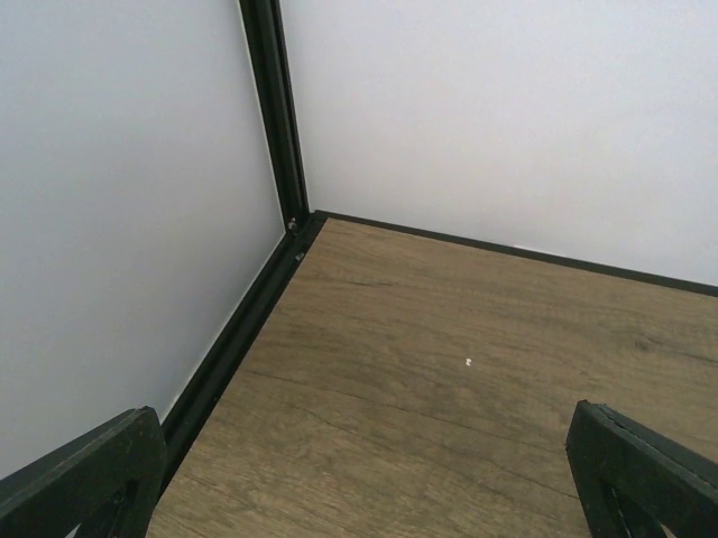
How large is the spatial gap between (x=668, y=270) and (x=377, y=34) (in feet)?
1.387

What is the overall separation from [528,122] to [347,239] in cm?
24.7

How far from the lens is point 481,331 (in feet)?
1.499

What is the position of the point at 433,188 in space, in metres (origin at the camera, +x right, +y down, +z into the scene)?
(0.086, -0.103, 0.540)

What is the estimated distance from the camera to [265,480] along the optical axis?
0.360 m

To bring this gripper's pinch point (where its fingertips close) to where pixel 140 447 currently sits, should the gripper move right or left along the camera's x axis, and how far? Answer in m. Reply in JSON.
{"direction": "left", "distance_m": 0.045}

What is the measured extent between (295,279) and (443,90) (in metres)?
0.262

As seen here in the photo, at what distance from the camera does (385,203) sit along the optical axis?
58.0 cm

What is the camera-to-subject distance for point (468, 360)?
433 mm

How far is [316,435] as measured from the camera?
385 mm

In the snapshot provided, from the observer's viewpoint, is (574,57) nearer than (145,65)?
No

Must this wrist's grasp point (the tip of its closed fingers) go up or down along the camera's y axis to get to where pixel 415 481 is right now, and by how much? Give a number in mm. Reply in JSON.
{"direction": "down", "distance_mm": 136}

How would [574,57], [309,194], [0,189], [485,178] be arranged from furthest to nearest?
[309,194]
[485,178]
[574,57]
[0,189]

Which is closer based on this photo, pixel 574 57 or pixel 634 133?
pixel 574 57

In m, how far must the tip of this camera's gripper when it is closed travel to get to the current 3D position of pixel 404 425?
0.313

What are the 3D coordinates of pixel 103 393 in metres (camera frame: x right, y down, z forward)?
(-0.218, 0.102, 0.365)

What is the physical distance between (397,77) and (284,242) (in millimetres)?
272

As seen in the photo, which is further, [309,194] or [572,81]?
[309,194]

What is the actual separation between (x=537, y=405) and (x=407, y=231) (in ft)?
0.888

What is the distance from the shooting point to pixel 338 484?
1.169 ft

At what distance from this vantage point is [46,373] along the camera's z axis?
309 mm

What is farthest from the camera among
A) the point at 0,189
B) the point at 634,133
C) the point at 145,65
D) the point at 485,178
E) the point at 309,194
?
the point at 309,194

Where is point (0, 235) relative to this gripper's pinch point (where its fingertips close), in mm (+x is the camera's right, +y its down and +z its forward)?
(-218, -57, 165)

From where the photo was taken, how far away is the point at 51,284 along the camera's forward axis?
299 mm

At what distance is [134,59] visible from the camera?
1.069 ft

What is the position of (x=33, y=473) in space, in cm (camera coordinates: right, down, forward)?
(-4.9, 3.0, 6.4)

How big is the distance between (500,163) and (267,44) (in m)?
0.281
